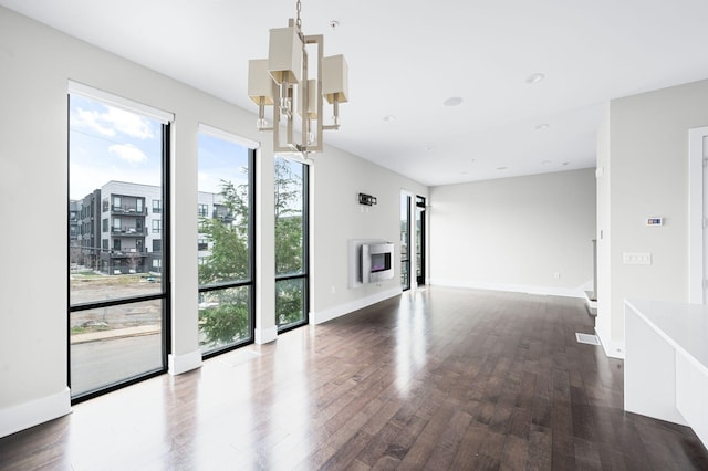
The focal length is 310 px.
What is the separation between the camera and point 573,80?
292 centimetres

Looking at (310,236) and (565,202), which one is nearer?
(310,236)

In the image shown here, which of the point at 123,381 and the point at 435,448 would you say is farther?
the point at 123,381

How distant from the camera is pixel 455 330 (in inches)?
171

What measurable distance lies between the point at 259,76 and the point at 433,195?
24.4 feet

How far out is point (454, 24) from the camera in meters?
2.16

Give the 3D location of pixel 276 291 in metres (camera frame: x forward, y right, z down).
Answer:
(4.12, -1.03, 0.74)

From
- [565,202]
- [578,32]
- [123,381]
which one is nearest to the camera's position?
[578,32]

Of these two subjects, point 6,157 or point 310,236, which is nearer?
point 6,157

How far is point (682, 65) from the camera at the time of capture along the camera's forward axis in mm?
2721

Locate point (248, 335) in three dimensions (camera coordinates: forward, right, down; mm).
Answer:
(3793, -1286, 1218)

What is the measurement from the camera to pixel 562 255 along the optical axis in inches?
270

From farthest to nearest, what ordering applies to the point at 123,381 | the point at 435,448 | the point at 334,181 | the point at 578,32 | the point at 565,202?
1. the point at 565,202
2. the point at 334,181
3. the point at 123,381
4. the point at 578,32
5. the point at 435,448

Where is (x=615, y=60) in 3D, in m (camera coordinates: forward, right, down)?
(2.60, 2.18, -1.46)

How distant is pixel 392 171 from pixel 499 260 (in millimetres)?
3462

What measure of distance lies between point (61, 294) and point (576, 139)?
624cm

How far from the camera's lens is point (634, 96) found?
3256 mm

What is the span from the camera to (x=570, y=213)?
22.3 ft

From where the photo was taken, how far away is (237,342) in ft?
12.0

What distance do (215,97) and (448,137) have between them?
3.15 m

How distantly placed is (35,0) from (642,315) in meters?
4.23

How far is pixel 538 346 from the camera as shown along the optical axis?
12.1ft

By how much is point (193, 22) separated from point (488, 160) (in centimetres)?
526
